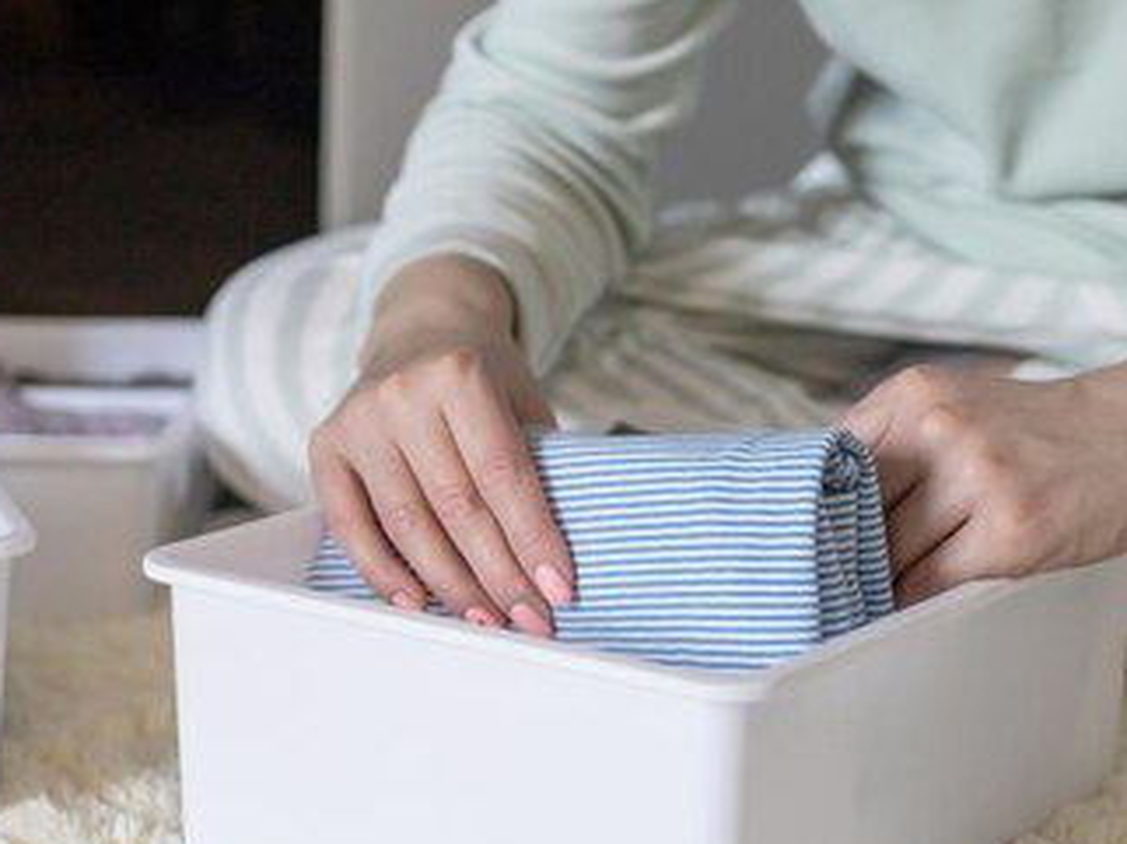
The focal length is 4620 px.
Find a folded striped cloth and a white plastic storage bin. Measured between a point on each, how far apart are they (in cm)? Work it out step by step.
Folded striped cloth: at (708, 544), depth ≈ 173.5 cm
White plastic storage bin: at (624, 772), depth ≈ 168.8 cm
Difference across the image ≈ 9.1 cm
Depth difference = 173.5 - 168.8 = 4.7 cm
Total distance = √(difference across the image² + depth difference²) = √(9.1² + 4.7²) = 10.2 cm
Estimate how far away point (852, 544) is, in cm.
174.8
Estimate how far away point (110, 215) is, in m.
2.577
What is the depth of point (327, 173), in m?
2.570
